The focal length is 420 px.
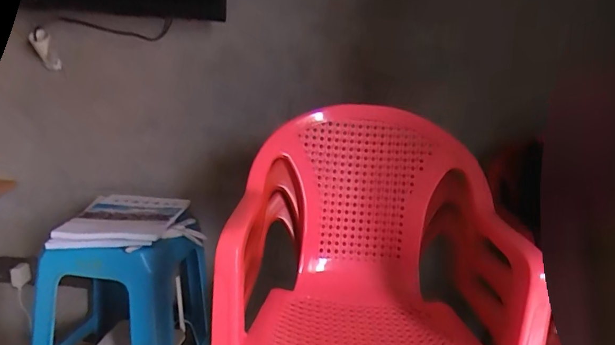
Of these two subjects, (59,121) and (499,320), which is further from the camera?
(59,121)

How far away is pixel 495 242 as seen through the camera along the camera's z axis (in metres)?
0.664

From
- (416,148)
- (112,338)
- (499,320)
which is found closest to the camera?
(499,320)

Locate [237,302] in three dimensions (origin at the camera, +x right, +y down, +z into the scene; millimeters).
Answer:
(-103, 191, 620)

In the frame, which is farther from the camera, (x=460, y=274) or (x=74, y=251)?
(x=74, y=251)

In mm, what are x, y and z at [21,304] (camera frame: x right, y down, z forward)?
(-871, 403, 1279)

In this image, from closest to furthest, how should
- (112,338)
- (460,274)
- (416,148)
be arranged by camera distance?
(460,274) → (416,148) → (112,338)

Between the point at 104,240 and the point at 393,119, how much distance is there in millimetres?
643

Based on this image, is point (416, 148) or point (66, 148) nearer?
point (416, 148)

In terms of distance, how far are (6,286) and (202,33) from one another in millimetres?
980

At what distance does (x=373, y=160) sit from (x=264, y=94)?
0.439 m

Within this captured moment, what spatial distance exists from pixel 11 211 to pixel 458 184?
125.7cm

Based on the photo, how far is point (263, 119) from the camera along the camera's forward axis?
121.9 centimetres

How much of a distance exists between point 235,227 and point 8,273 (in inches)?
40.76

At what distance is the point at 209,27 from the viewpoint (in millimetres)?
1119

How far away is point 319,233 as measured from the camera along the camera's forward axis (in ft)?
2.809

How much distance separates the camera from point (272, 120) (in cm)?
121.4

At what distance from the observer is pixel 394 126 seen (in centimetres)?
85.1

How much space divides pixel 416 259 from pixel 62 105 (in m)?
1.050

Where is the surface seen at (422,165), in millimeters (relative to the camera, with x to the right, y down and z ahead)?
(231, -14, 853)

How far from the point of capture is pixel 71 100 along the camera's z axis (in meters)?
1.193

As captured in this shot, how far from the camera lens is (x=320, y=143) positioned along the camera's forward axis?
0.862 m

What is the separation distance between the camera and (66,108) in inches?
47.47
